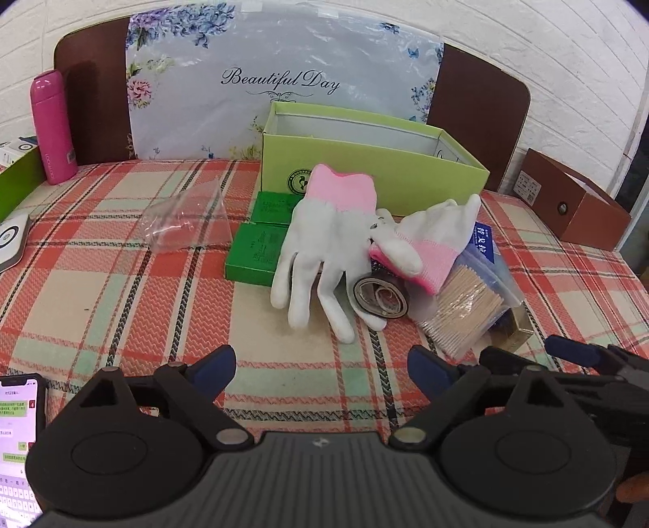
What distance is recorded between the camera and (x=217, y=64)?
0.335 meters

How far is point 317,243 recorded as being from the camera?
0.770 feet

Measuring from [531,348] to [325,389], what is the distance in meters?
0.219

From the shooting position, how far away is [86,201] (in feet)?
0.997

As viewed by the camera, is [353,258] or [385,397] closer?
[385,397]

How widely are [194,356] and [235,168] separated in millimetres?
294

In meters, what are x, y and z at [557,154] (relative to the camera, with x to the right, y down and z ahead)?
(0.548, -0.278, 0.494)

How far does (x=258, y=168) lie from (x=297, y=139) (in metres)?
0.142

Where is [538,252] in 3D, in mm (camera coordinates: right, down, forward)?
(343, -36, 383)

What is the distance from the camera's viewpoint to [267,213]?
299 mm

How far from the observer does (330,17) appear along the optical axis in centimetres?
30.7

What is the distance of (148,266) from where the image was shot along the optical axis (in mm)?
249

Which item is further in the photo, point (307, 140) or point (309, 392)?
point (307, 140)

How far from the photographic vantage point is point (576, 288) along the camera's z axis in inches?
13.33

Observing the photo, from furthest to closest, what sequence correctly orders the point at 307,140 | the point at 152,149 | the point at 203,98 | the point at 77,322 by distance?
1. the point at 152,149
2. the point at 203,98
3. the point at 307,140
4. the point at 77,322

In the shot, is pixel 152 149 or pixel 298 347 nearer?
pixel 298 347

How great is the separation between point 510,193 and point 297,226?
550mm

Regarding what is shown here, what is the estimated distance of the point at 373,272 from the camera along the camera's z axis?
0.247 m

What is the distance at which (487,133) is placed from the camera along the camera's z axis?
1.456 feet

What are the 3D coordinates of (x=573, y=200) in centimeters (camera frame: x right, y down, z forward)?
(44.6, -13.0, 37.9)

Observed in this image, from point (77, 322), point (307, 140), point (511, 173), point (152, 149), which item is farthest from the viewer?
point (511, 173)

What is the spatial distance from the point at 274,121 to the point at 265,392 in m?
0.348
